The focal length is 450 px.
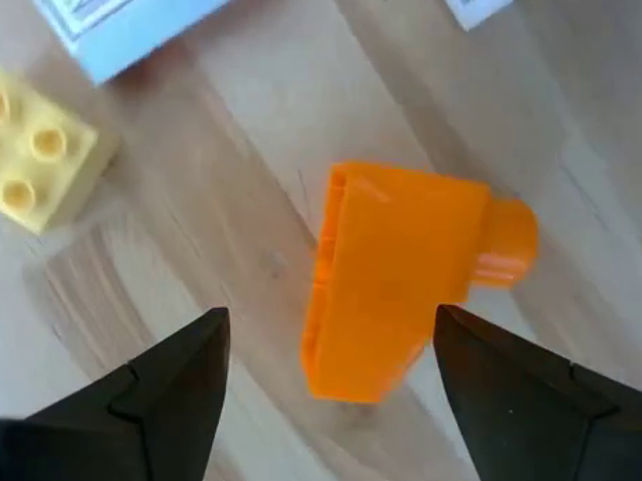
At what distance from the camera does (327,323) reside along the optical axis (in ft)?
0.376

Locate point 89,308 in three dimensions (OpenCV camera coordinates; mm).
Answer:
(-74, 22, 138)

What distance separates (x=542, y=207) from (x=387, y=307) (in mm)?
72

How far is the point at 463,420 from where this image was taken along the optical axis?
9.3cm

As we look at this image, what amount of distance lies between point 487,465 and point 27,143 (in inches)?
5.03

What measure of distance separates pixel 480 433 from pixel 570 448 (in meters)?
0.025

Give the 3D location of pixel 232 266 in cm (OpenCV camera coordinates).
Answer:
(-2.8, 0.8, 14.1)

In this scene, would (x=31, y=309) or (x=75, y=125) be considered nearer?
(x=75, y=125)

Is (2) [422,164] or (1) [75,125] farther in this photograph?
(2) [422,164]

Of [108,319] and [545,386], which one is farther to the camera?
[108,319]

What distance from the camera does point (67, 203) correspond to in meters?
0.118

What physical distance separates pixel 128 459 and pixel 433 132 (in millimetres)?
123

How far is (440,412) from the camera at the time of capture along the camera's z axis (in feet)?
0.519

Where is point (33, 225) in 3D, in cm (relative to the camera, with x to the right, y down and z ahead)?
(-7.6, -0.4, 11.3)

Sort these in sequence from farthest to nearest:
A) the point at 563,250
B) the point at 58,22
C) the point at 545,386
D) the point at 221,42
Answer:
the point at 563,250 → the point at 221,42 → the point at 58,22 → the point at 545,386

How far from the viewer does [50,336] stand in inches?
5.42

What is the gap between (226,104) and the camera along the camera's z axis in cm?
13.4

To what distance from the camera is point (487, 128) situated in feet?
0.473

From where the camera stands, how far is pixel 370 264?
0.368ft

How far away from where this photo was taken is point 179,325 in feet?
0.467

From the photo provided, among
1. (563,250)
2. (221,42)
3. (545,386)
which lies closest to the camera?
(545,386)

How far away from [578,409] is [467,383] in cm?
3.0

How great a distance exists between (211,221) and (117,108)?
0.043 m
